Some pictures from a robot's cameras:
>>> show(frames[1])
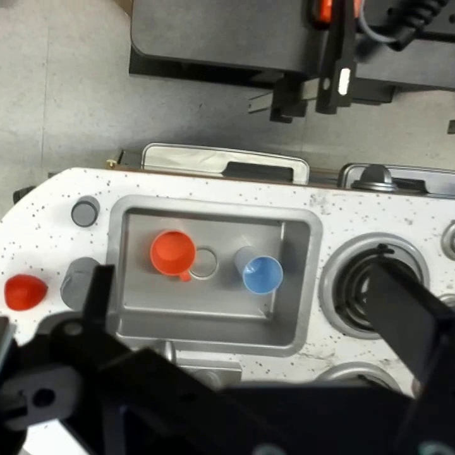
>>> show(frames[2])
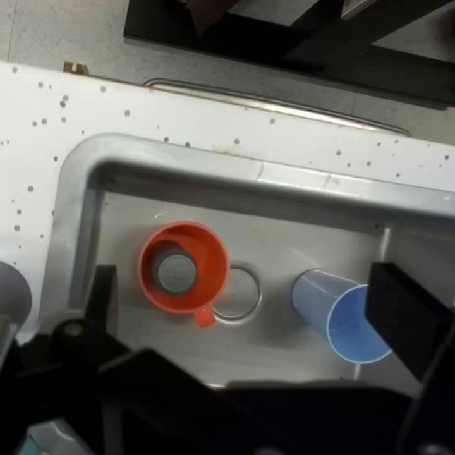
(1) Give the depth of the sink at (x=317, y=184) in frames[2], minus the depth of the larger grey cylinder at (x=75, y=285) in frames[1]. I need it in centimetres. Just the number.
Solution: -23.1
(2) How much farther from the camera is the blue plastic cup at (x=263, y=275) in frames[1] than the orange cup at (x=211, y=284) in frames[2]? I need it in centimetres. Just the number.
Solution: 27.4
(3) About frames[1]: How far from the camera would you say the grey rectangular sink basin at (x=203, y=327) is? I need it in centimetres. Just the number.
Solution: 59.4
